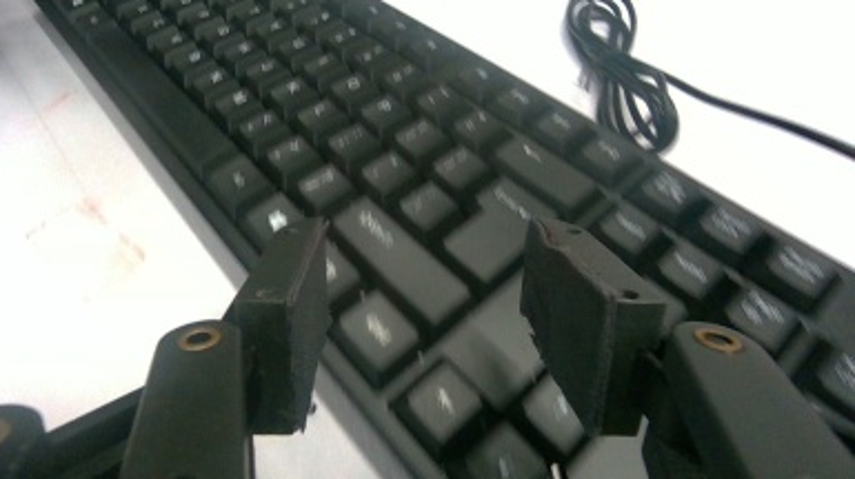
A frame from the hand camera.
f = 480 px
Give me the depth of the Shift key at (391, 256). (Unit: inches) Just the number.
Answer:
5.5
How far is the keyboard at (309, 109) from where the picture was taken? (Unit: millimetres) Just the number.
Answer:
178
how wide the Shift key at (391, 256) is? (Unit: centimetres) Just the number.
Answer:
1.6
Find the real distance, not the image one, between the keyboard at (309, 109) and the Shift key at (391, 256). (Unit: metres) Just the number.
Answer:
0.071
